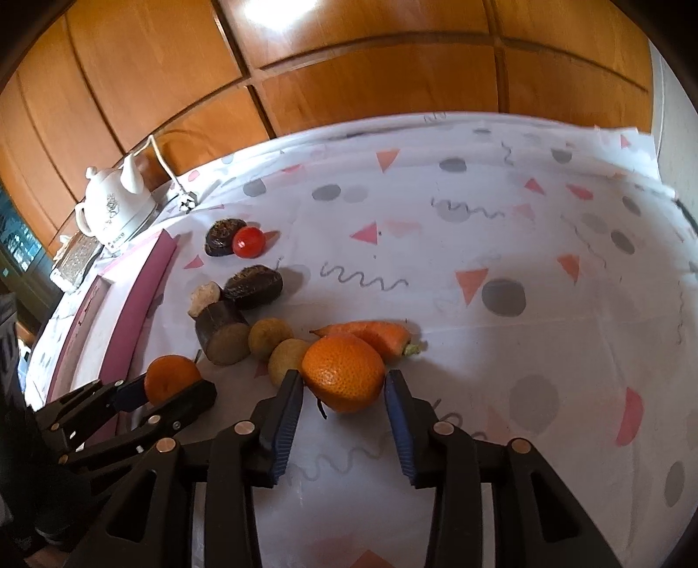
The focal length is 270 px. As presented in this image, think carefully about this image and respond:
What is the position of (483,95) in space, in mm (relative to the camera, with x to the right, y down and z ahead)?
(210, -311, 266)

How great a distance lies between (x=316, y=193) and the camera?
0.863 ft

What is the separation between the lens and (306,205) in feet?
0.841

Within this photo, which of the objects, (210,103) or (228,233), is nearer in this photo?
(228,233)

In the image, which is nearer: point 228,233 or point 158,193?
point 228,233

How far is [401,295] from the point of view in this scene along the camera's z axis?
165mm

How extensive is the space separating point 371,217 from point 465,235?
8.1 centimetres

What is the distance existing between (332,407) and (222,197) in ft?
1.036

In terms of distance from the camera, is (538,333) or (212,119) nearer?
(538,333)

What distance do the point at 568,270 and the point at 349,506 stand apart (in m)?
0.198

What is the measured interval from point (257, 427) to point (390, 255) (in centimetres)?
14.9

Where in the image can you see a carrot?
(370, 334)

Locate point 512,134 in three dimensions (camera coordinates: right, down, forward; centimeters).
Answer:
(23.3, -23.3, 25.7)

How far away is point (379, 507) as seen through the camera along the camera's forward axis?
0.307 ft

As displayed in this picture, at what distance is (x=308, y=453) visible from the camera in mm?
118

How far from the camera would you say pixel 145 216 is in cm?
40.1

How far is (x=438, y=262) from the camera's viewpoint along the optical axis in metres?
0.174

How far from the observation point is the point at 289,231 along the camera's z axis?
239 mm
